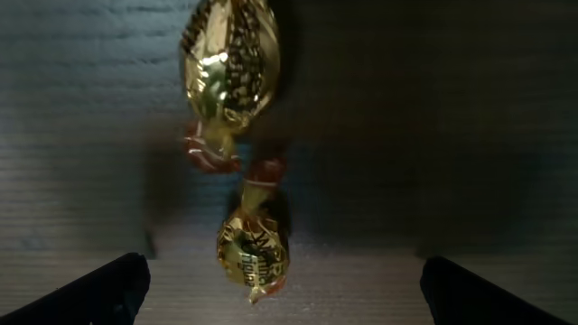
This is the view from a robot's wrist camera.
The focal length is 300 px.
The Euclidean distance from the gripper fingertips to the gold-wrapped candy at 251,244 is 2 cm.
